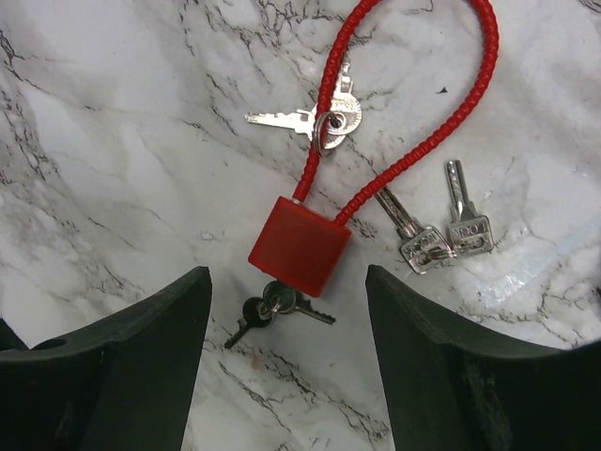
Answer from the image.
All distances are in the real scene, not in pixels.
Query: Length of the straight line joining pixel (575,140) and pixel (532,291)?
Result: Approximately 0.065 m.
Query: Distance of pixel (308,422) from camera < 0.4 m?
Result: yes
Query: What distance separates pixel (88,40) from pixel (58,56)?
Result: Straight line: 0.017 m.
Query: the depth at pixel (532,291)?
Result: About 0.157 m.
Query: I want to know how far pixel (308,422) is from pixel (159,214).
Result: Approximately 0.122 m.
Query: What is the distance between the camera and pixel (159,214)?
Result: Pixel (159,214) sits about 0.173 m away.
Query: Depth to pixel (571,273), please.
Result: It's 0.154 m away.
Query: What is the distance between the camera and pixel (575,140)?
Result: It's roughly 0.149 m from the lens.
